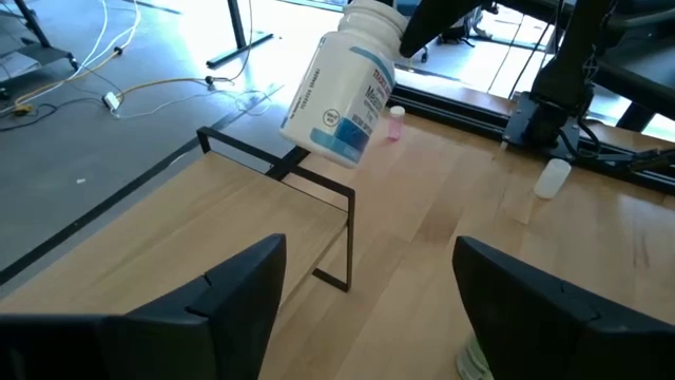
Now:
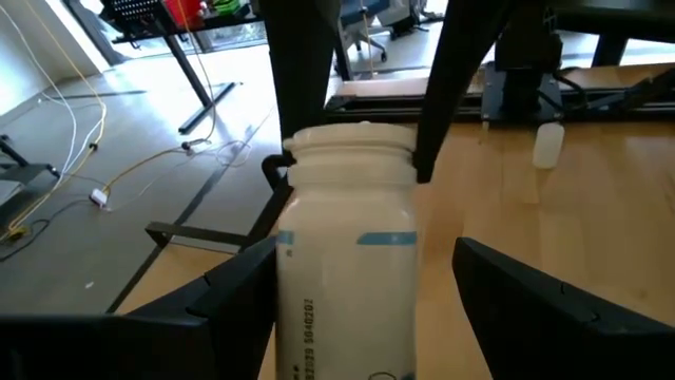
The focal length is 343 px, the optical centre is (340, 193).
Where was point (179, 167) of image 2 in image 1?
[197, 98]
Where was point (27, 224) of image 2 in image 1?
[34, 104]
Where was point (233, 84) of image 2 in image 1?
[272, 36]
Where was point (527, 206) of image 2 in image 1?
[517, 224]
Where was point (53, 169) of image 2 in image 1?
[73, 59]
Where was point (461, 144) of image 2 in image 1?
[477, 154]
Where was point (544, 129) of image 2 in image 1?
[553, 164]
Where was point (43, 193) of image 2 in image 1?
[58, 80]
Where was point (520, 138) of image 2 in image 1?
[530, 166]
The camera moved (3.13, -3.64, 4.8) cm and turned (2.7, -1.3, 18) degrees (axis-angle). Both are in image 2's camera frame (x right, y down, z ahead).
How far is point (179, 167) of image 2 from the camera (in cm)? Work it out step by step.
In image 1: (197, 98)
Lens distortion: small
With the camera's turn undone = (197, 98) rotated by (-2.7, 1.3, -18) degrees = (188, 162)
Shift in x = 188 − 179 = 9 px, too small to triangulate
Depth by eye ≈ 212.9 cm
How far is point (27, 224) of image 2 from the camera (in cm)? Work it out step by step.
In image 1: (34, 104)
Lens distortion: small
With the camera's turn undone = (34, 104) rotated by (-2.7, 1.3, -18) degrees = (39, 217)
Shift in x = 39 − 27 = 12 px
Pixels from centre = 39 − 340 = -301 px
Depth = (focal length × move right − pixels from centre × move ahead) / shift = (343 × 3.13 − (-301) × 4.8) / 12 = (1073.59 − (-1444.8)) / 12 = 2518.39 / 12 = 209.9 cm
